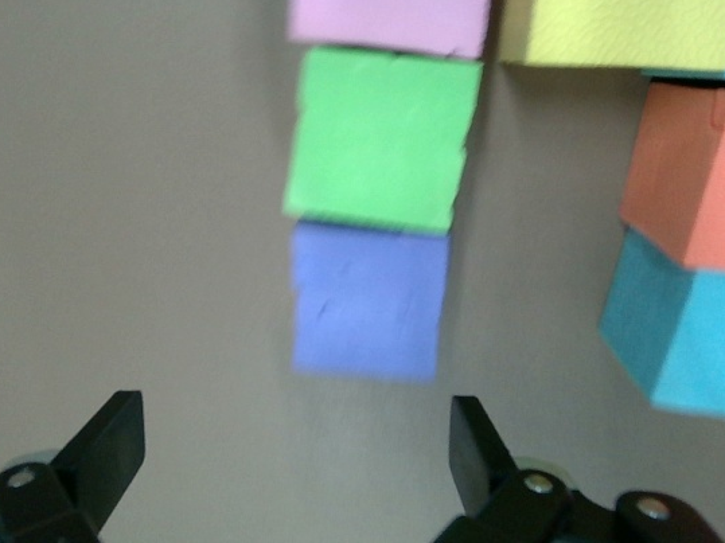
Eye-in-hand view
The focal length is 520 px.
I need the orange block seen at (701, 174) at the purple block seen at (371, 299). Do I move it left or right in the picture? left
If someone slid the purple block seen at (371, 299) over to the orange block seen at (701, 174), would it travel up or down in the frame? up
if the fingers only open to 8 centimeters, is the purple block seen at (371, 299) narrow enough for them? yes
